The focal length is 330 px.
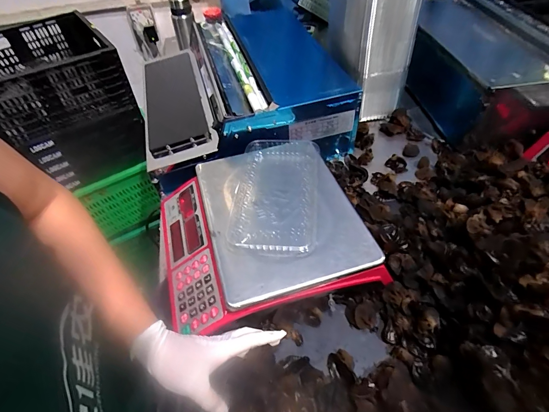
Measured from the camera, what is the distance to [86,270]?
37.8cm

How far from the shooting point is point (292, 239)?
470mm

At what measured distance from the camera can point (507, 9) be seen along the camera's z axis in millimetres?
835

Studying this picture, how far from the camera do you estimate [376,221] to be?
61.7 centimetres

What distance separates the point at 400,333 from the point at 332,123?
1.363ft

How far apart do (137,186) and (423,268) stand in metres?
1.06

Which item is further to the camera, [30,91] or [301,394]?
[30,91]

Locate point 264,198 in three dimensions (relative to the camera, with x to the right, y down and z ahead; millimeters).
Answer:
(-17, -12, 536)

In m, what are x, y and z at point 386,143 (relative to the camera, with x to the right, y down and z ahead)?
(0.265, -0.147, 0.789)

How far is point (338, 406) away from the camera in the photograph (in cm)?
40.5

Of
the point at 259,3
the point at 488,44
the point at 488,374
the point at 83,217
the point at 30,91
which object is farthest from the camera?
the point at 259,3

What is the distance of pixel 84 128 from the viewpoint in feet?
3.45

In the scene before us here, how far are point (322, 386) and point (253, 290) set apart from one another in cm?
14.8

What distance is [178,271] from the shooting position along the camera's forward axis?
1.737 feet

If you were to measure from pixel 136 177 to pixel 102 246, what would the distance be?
879mm

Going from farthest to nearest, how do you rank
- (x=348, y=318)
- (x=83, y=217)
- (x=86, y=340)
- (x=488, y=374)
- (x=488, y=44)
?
1. (x=488, y=44)
2. (x=348, y=318)
3. (x=83, y=217)
4. (x=488, y=374)
5. (x=86, y=340)

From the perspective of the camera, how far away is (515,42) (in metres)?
0.72

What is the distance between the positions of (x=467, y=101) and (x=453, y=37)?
0.20 m

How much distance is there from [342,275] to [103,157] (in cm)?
98.6

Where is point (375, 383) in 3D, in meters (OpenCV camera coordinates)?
(0.128, 0.226, 0.424)

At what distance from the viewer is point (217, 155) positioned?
63.8 cm

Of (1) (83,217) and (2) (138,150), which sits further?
(2) (138,150)

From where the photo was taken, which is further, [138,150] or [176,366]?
[138,150]
